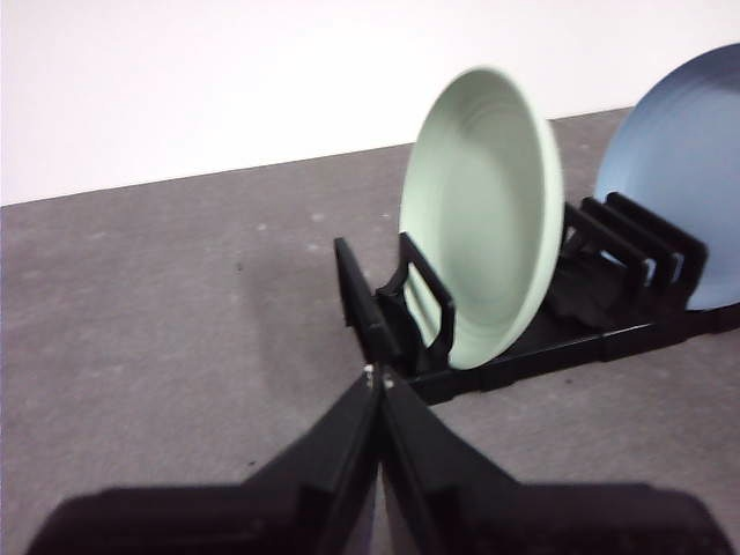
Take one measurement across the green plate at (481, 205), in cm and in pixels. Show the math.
Real span ≈ 18.6 cm
Opposite edges: (481, 68), (481, 363)
Apparent span = 363 - 68 = 295 px
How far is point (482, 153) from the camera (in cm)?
37.1
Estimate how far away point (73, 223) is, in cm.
64.4
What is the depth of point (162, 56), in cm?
67.4
